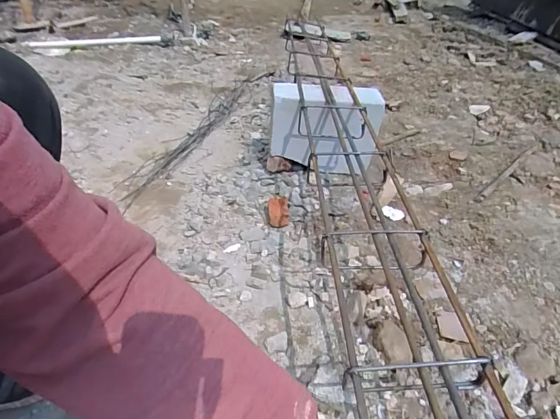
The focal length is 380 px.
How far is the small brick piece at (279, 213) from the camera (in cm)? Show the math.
Edges: (277, 196), (277, 227)
Real size ≈ 7.2 cm
Size in pixels = 227 - 196 = 31 px
Depth = focal length · real size / size in pixels = 380 · 7.2 / 31 = 88.3 cm
